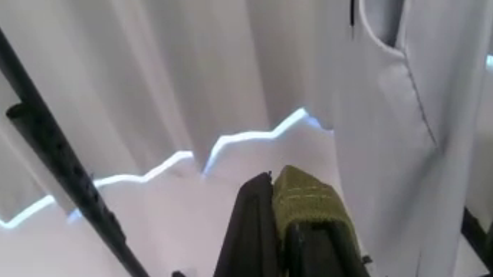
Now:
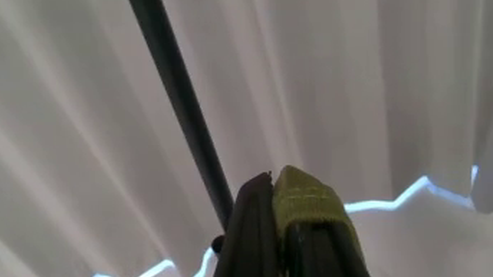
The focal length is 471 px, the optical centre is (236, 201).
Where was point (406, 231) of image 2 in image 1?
[282, 159]
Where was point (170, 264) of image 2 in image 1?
[51, 199]
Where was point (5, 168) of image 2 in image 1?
out of view
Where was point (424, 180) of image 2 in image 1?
[302, 112]
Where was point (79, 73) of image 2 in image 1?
out of view
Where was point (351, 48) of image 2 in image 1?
out of view
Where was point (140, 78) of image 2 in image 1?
out of view
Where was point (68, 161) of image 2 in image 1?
out of view
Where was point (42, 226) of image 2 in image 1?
out of view
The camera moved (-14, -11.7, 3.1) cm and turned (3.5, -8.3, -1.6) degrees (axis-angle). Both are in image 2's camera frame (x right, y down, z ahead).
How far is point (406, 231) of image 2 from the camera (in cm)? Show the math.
In image 1: (282, 159)
Lens distortion: small
With the camera's turn undone = (282, 159) rotated by (-3.5, 8.3, 1.6) degrees = (353, 190)
Shift in x = 353 - 406 = -53 px
Pixels from centre = 353 - 236 = 117 px
Depth = (focal length · move right - pixels from centre · move ahead) / shift = (471 · (-14) - 117 · 3.1) / (-53) = (-6594 - 362.7) / (-53) = -6956.7 / (-53) = 131.3 cm
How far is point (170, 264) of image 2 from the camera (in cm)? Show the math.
In image 1: (51, 199)
Lens distortion: small
With the camera's turn undone = (51, 199) rotated by (-3.5, 8.3, 1.6) degrees = (126, 223)
Shift in x = 126 - 170 = -44 px
Pixels from centre = 126 - 236 = -110 px
Depth = (focal length · move right - pixels from centre · move ahead) / shift = (471 · (-14) - (-110) · 3.1) / (-44) = (-6594 - (-341)) / (-44) = -6253 / (-44) = 142.1 cm
